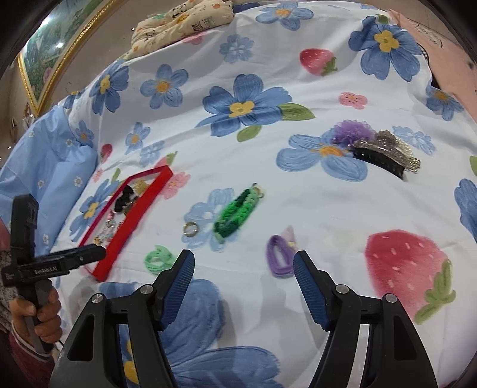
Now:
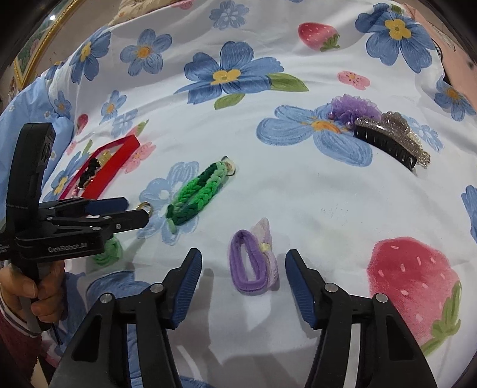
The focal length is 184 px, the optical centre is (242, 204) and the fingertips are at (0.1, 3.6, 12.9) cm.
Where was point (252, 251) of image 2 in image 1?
[283, 248]
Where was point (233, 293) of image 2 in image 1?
[272, 279]
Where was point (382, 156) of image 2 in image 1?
[375, 170]
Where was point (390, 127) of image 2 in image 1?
[382, 144]
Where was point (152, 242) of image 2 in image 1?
[202, 252]
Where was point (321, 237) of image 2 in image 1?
[331, 235]
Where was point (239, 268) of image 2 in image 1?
[275, 261]
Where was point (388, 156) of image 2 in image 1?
[380, 169]
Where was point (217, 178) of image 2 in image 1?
[251, 200]
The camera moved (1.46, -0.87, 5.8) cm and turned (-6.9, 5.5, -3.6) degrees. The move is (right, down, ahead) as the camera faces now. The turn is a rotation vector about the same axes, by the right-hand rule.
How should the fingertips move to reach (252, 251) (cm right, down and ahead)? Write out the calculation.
Same point in image 1: (283, 248)
Lens distortion: small
With the camera's turn undone = (283, 248) rotated by (6.9, -5.5, 3.6) degrees = (262, 226)
Shift in y = 226 - 251 = -25 px
Pixels from centre = 226 - 204 = 22 px
Depth = (focal length × move down - pixels from centre × move ahead) / shift = (184 × (-0.87) - 22 × 5.8) / (-25) = (-160.08 - 127.6) / (-25) = -287.68 / (-25) = 11.5 cm
Right of the camera = (x - centre x) × depth / focal length = (252 - 242) × 11.5 / 184 = 0.6 cm
Down from the camera = (y - centre y) × depth / focal length = (251 - 204) × 11.5 / 184 = 2.9 cm
Offset = (right, down, depth) - fingertips = (0.6, 2.9, 11.5) - (0.1, 3.6, 12.9) = (0.5, -0.7, -1.4) cm
Would the fingertips close on that exact spot? yes
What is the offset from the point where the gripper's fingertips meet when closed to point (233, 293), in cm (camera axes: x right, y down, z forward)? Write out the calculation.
Same point in image 1: (272, 279)
Lens distortion: small
With the camera's turn undone = (272, 279) rotated by (6.9, -5.5, 3.6) degrees = (249, 255)
Shift in y = 255 - 293 = -38 px
Pixels from centre = 255 - 204 = 51 px
Depth = (focal length × move down - pixels from centre × move ahead) / shift = (184 × (-0.87) - 51 × 5.8) / (-38) = (-160.08 - 295.8) / (-38) = -455.88 / (-38) = 12.0 cm
Right of the camera ≈ -0.6 cm
Down from the camera ≈ 6.3 cm
Offset = (right, down, depth) - fingertips = (-0.6, 6.3, 12.0) - (0.1, 3.6, 12.9) = (-0.7, 2.7, -0.9) cm
Would the fingertips close on that exact spot? no
